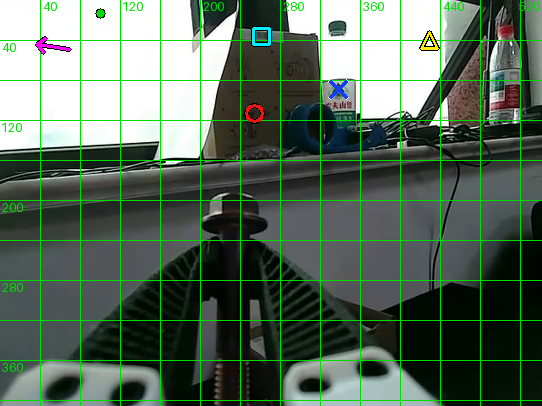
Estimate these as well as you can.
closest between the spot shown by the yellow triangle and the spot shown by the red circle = spot shown by the red circle
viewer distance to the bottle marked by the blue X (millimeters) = 591
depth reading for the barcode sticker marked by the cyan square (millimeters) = 518
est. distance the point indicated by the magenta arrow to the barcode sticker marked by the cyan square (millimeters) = 342
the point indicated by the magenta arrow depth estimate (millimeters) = 578
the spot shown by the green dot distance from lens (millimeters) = 618
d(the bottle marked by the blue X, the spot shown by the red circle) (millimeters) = 156
